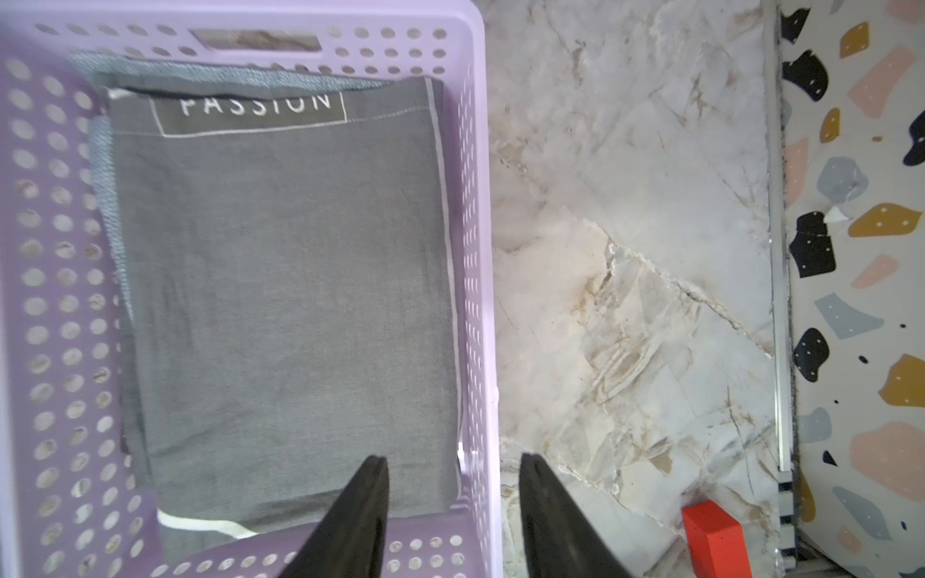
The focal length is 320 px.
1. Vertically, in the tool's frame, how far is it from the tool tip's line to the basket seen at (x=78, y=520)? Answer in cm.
9.5 cm down
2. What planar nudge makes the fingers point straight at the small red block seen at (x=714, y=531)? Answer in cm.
20.3 cm right, 18.6 cm down
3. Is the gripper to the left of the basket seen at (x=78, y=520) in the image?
no
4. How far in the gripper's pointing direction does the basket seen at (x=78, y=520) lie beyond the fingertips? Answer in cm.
approx. 3.9 cm
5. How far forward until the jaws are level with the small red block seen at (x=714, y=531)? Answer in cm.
approx. 8.8 cm
